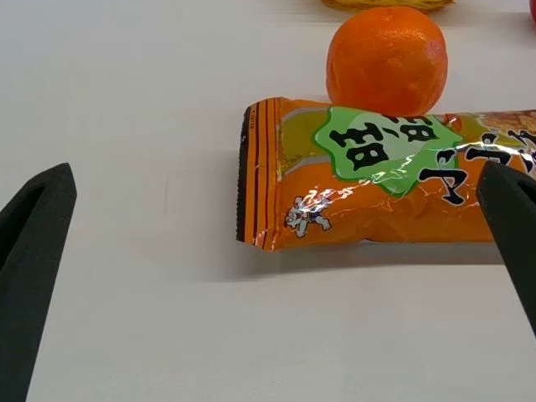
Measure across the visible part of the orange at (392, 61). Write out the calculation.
Physical span ≈ 7.2 cm
Opposite edges: (326, 61), (447, 61)
Span in pixels = 447 − 326 = 121 px
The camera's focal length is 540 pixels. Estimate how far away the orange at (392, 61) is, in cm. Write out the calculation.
Distance from the camera = focal length × physical span ÷ span in pixels = 540 × 7.2 ÷ 121 = 32.1 cm
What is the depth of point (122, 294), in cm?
25.6
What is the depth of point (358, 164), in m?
0.262
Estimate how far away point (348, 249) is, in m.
0.279
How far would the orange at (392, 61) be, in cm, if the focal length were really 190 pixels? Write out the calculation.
Distance from the camera = focal length × physical span ÷ span in pixels = 190 × 7.2 ÷ 121 = 11.3 cm
